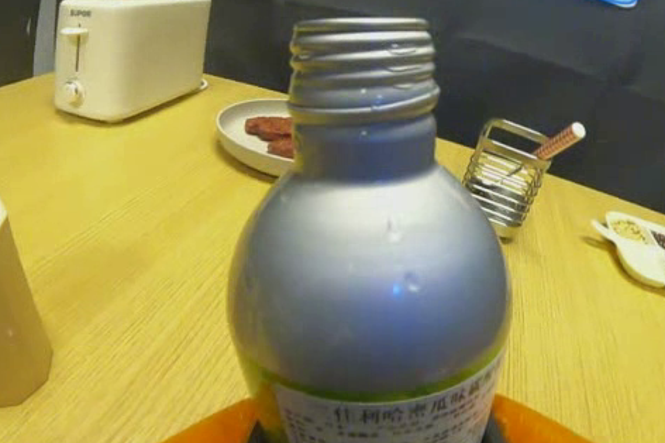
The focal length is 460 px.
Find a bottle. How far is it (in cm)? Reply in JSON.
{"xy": [367, 288], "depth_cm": 7.4}
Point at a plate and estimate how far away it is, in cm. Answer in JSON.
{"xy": [261, 161], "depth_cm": 41.7}
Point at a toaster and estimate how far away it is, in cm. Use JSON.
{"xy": [128, 38], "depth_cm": 41.0}
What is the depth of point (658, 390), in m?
0.273
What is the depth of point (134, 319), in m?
0.234
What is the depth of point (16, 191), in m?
0.318
